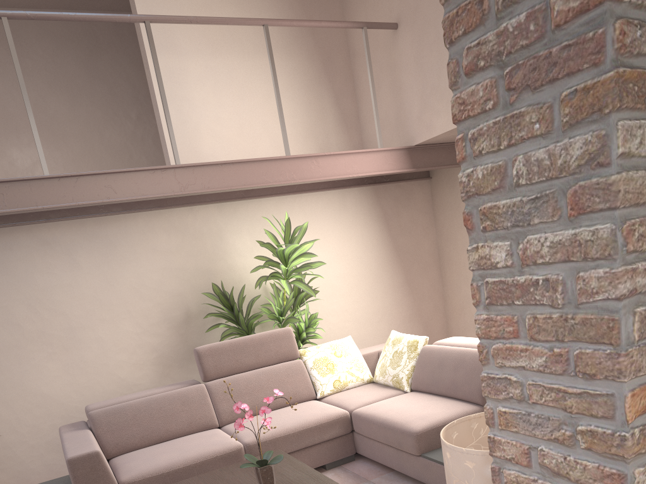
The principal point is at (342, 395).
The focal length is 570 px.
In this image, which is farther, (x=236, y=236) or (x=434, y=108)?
(x=236, y=236)

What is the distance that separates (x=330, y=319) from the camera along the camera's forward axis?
222 inches

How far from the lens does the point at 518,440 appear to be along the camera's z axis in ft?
4.40

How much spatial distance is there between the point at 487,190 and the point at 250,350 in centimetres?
327

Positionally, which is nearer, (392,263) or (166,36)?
(166,36)

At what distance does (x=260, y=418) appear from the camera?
4076 mm

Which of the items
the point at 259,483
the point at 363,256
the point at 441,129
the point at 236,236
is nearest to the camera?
the point at 259,483

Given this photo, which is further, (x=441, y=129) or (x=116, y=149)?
(x=116, y=149)

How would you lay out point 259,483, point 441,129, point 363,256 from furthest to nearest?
point 363,256 → point 441,129 → point 259,483

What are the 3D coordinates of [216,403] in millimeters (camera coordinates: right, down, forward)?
(-903, 65, 4108)

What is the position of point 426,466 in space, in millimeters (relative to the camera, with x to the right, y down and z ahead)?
(483, 412, 3294)

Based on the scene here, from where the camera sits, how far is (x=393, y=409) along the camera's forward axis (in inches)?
147

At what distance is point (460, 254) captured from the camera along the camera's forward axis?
19.1 feet

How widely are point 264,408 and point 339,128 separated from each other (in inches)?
152

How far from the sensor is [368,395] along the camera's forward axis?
4.22m

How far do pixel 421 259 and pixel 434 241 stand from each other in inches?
10.4

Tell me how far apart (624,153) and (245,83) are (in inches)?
193

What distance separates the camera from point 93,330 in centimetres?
464

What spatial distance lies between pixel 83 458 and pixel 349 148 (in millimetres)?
3962

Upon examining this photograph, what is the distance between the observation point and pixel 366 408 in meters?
3.93

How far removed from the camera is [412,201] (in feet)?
19.4

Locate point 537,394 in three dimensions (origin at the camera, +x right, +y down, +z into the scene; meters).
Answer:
(0.42, 0.00, 1.24)

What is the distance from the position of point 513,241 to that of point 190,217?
13.8ft
